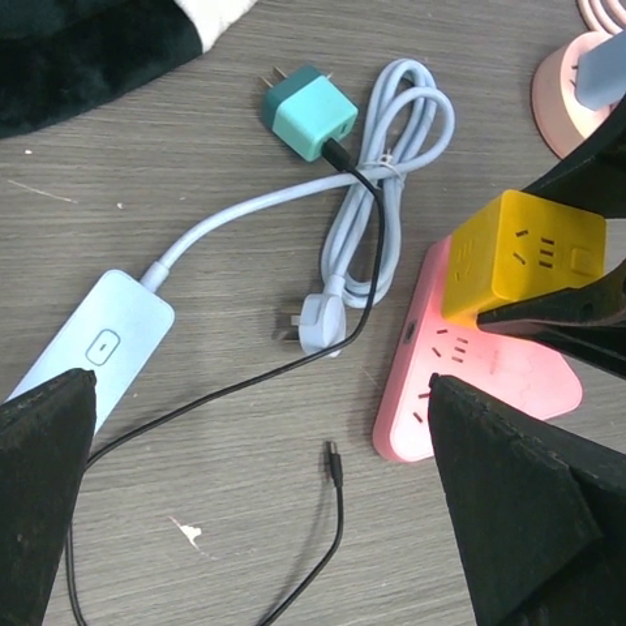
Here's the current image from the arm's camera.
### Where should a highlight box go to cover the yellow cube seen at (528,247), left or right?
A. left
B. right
B

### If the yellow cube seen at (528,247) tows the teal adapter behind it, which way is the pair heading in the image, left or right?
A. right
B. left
A

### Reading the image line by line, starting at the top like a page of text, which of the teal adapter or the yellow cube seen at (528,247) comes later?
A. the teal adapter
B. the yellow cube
B

